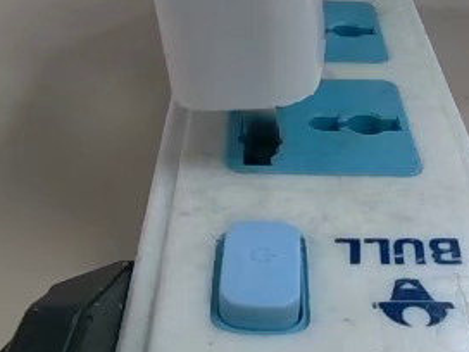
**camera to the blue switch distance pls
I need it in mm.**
About 90 millimetres.

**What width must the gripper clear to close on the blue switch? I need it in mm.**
roughly 12 millimetres

